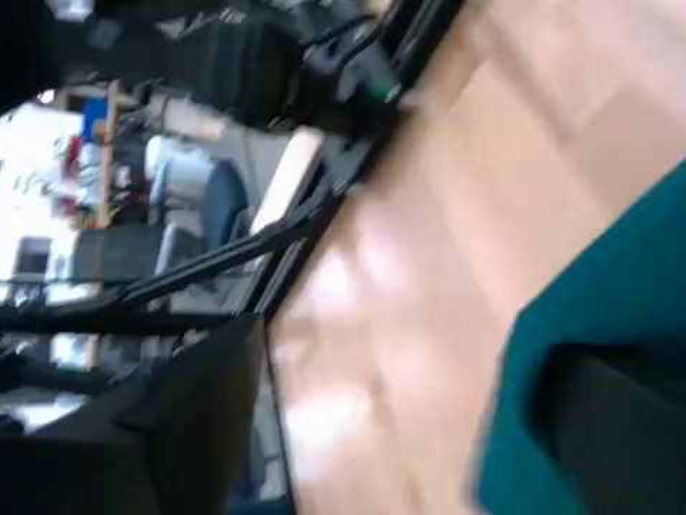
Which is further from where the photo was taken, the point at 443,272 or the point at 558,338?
the point at 443,272

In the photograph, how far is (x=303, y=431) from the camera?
0.538 m

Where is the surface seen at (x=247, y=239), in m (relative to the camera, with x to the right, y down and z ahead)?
(-0.108, -0.020, 0.533)

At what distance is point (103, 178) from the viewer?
4.236 m

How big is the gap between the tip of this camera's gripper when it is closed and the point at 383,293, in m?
0.311

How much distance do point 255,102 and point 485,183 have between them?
0.192 metres

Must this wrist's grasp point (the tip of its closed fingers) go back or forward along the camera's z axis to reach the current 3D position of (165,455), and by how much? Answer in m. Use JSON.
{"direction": "back", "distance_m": 0.047}

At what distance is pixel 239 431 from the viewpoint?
9.1cm

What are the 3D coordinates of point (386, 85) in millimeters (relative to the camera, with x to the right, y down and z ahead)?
(38, -150, 403)

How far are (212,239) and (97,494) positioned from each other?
2.224 meters

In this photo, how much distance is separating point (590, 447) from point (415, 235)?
1.016ft

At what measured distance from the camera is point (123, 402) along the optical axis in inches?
2.53

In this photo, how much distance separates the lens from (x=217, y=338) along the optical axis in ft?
0.289

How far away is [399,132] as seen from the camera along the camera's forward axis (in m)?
0.419

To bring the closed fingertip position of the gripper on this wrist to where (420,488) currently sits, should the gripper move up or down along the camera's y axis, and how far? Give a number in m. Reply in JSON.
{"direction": "down", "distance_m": 0.157}

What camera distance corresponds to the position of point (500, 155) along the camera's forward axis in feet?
1.015

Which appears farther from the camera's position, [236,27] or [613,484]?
[236,27]

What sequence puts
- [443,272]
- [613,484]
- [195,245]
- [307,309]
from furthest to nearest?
[195,245]
[307,309]
[443,272]
[613,484]

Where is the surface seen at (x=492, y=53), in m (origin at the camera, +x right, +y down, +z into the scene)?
(0.106, -0.145, 0.325)

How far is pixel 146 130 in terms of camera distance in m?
4.554

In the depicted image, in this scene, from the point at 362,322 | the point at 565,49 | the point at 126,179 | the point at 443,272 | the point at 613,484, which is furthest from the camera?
the point at 126,179

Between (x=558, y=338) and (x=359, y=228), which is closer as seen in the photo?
(x=558, y=338)

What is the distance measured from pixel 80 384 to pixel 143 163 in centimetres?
418.7

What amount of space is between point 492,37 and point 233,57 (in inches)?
7.61

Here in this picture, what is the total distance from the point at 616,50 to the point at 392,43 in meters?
0.211

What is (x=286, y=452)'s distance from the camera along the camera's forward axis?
1.898 ft

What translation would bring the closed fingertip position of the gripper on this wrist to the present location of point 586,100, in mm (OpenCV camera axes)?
(124, -106, 147)
